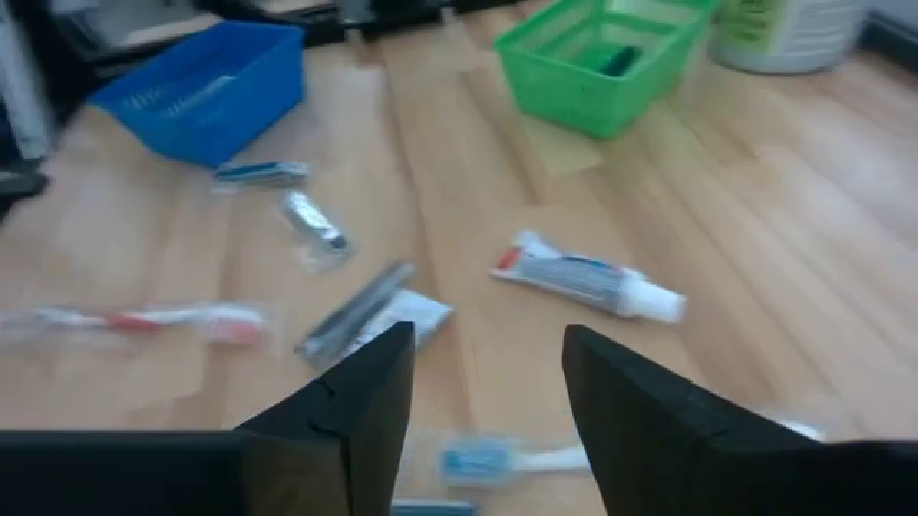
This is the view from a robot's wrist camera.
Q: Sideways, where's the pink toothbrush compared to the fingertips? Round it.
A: left by 8 in
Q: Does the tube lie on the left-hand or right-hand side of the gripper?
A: right
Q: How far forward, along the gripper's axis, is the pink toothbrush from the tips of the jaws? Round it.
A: 6 in
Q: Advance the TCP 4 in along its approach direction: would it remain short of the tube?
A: yes
